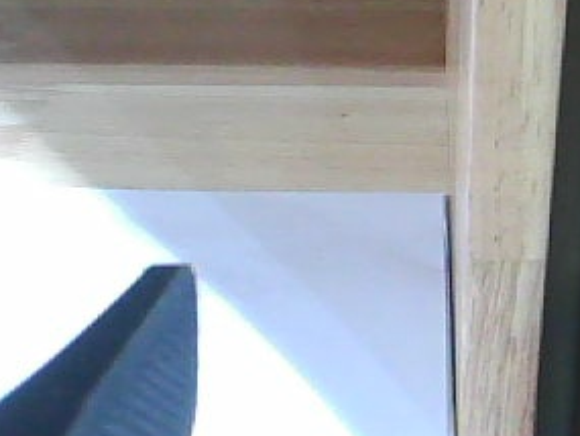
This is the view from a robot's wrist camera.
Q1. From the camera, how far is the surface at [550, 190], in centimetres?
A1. About 16.5 cm

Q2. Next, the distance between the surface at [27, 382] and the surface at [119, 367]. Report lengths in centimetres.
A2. About 0.8 cm

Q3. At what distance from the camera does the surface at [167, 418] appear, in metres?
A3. About 0.111 m

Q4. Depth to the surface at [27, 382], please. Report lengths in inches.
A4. About 3.9 in

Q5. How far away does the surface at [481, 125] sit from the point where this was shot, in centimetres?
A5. About 15.9 cm

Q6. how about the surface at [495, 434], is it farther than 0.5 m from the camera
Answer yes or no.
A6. No

